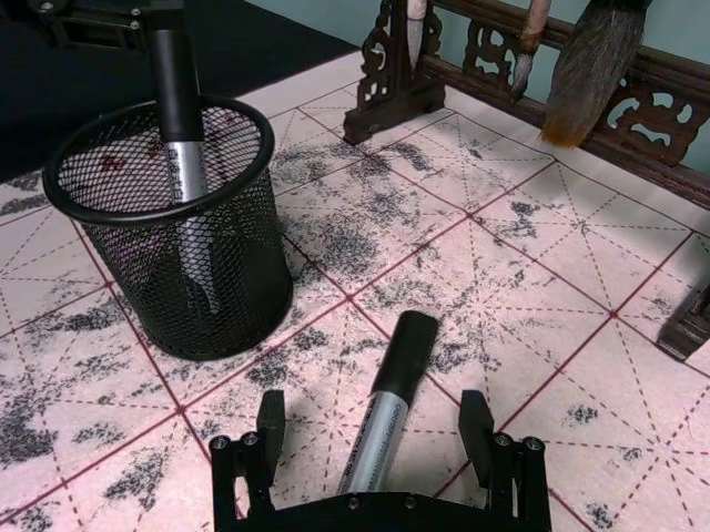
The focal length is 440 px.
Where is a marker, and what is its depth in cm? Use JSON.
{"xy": [405, 360], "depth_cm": 19.9}
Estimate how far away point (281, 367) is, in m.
0.22
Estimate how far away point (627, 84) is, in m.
0.22
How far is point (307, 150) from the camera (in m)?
0.34
